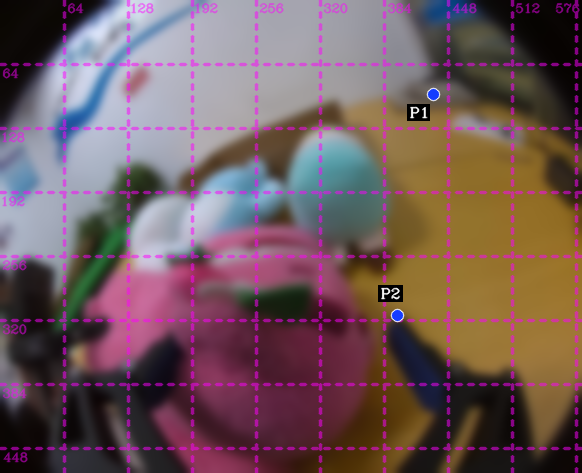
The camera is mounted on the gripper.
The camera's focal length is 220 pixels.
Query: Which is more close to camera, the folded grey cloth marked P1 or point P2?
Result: point P2
